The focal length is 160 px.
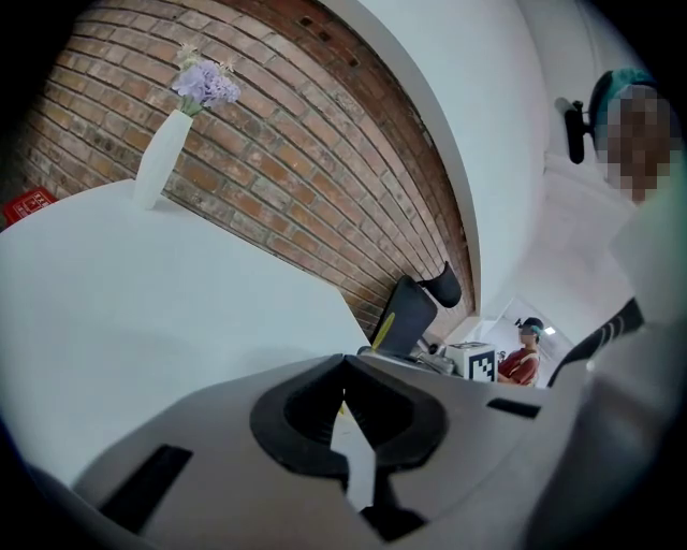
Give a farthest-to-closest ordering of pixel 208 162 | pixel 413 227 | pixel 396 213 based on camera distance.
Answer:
1. pixel 413 227
2. pixel 396 213
3. pixel 208 162

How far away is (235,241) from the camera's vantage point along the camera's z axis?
16.43 inches

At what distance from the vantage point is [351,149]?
1.399 ft

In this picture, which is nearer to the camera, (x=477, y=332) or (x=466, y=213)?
(x=466, y=213)

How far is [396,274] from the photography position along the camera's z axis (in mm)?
844

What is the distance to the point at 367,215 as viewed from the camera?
1.891ft

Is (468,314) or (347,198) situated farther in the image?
(468,314)

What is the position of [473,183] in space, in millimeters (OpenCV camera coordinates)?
(529, -376, 507)

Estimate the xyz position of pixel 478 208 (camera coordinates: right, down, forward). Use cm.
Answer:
(63.0, -31.3, 60.8)

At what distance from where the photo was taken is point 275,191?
0.416 meters

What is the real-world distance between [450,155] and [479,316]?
2708 mm

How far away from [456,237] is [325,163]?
0.906 metres

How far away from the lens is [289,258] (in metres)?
0.550

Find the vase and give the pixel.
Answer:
[161, 159]

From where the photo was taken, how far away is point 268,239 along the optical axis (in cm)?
48.5

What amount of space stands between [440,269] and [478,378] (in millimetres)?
1006

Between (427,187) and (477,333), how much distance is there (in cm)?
293.9

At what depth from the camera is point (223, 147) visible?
296 mm
